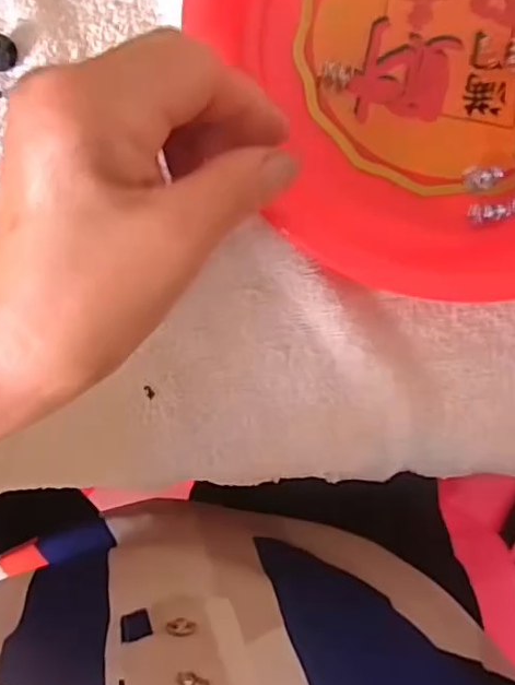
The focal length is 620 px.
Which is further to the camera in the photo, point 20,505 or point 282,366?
point 20,505

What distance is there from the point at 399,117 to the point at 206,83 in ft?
0.430

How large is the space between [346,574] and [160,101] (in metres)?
0.269

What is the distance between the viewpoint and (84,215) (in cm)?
15.8

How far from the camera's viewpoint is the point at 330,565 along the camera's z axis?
34.2cm

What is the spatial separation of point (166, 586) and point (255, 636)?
5.5cm

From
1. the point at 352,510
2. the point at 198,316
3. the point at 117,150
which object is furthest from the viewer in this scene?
the point at 352,510

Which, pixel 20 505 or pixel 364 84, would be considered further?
pixel 20 505

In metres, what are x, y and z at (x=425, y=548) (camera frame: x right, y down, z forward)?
(0.120, 0.148, 0.452)

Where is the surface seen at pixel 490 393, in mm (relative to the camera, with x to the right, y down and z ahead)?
(99, 22, 272)

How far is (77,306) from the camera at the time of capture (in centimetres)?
16.3

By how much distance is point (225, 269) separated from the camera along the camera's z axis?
0.881ft

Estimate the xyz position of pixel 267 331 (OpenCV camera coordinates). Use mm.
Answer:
(4, -5, 269)

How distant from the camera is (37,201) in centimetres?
15.7

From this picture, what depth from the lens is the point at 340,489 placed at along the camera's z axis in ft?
1.542

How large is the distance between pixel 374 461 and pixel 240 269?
10.1 centimetres

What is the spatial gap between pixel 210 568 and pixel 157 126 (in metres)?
0.220

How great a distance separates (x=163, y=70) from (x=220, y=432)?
5.78 inches

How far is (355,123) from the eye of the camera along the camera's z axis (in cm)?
28.0

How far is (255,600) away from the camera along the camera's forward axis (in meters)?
0.282

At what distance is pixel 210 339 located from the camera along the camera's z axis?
0.265 m

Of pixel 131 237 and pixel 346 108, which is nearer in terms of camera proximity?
pixel 131 237

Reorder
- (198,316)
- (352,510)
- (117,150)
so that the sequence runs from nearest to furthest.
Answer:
(117,150) < (198,316) < (352,510)
